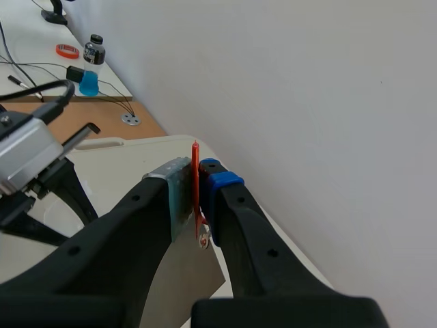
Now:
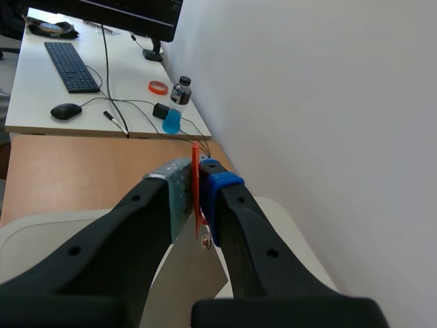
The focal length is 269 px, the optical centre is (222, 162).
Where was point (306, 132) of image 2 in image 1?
[217, 78]
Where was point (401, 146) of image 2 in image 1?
[287, 77]
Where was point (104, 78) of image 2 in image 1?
[1, 42]
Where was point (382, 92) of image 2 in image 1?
[270, 35]
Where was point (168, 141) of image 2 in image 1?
[88, 103]
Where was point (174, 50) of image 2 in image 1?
[79, 11]
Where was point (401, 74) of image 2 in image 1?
[281, 19]
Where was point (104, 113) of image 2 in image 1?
[9, 77]
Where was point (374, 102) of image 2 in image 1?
[265, 44]
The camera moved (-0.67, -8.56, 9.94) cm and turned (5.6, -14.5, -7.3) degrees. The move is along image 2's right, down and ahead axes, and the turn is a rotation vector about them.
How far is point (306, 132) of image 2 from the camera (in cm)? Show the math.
Same point in image 1: (217, 78)
Lens distortion: small
Without the rotation = (217, 78) rotated by (-5.6, 14.5, 7.3) degrees = (295, 108)
Shift in y = 108 − 132 = -24 px
Pixels from centre = 108 − 162 = -54 px
Depth = (focal length × move down − pixels from centre × move ahead) / shift = (269 × (-8.56) − (-54) × 9.94) / (-24) = (-2302.64 − (-536.76)) / (-24) = -1765.88 / (-24) = 73.6 cm
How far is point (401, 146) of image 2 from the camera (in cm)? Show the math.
Same point in image 1: (287, 77)
Lens distortion: small
Without the rotation = (287, 77) rotated by (-5.6, 14.5, 7.3) degrees = (372, 112)
Shift in y = 112 − 146 = -34 px
Pixels from centre = 112 − 162 = -50 px
Depth = (focal length × move down − pixels from centre × move ahead) / shift = (269 × (-8.56) − (-50) × 9.94) / (-34) = (-2302.64 − (-497)) / (-34) = -1805.64 / (-34) = 53.1 cm
